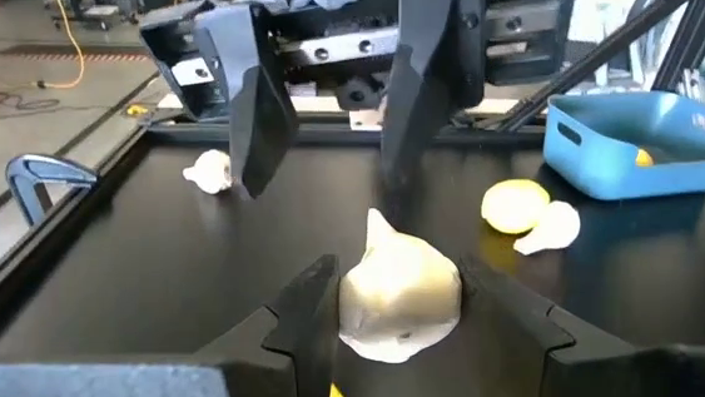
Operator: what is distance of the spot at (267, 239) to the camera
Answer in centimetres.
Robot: 38.8 cm
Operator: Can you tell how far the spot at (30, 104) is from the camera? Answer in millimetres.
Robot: 2947 mm
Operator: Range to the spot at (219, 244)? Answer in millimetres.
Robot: 380 mm
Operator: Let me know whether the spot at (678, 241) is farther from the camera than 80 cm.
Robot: no
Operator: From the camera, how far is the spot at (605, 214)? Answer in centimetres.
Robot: 42.9 cm
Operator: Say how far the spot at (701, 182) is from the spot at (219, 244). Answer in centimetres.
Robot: 53.0 cm
